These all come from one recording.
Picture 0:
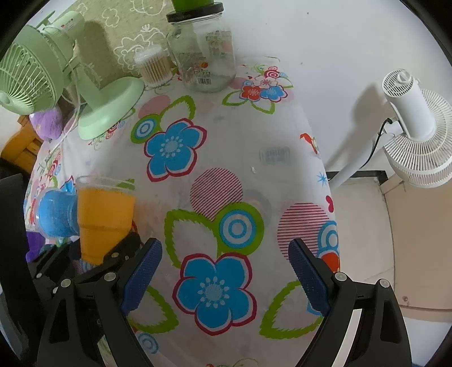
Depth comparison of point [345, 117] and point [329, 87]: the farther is point [345, 117].
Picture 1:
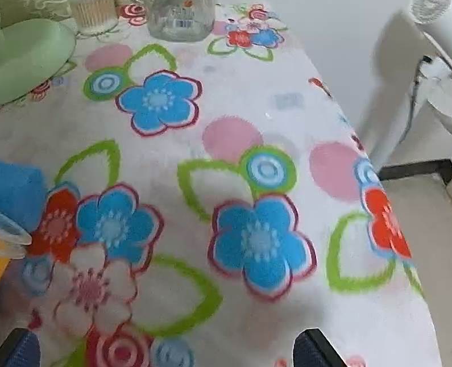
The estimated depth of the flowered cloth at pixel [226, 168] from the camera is 297 millimeters.
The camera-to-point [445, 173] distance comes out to 1199 millimeters.
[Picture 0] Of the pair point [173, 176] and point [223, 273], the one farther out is point [173, 176].
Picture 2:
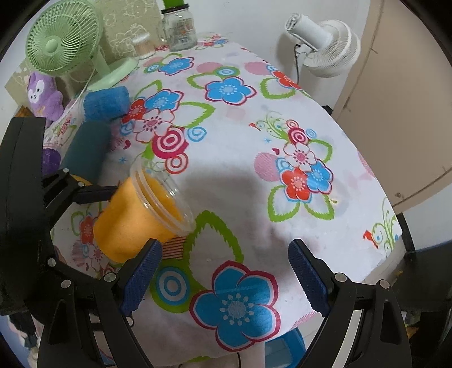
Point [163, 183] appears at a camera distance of 141 millimeters.
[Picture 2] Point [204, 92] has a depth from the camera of 250 millimeters.
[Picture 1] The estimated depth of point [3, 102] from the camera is 342 millimeters.
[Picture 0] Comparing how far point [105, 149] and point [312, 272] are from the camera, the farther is point [105, 149].
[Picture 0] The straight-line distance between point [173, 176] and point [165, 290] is 125 millimeters.
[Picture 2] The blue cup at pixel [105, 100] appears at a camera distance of 205 millimeters.
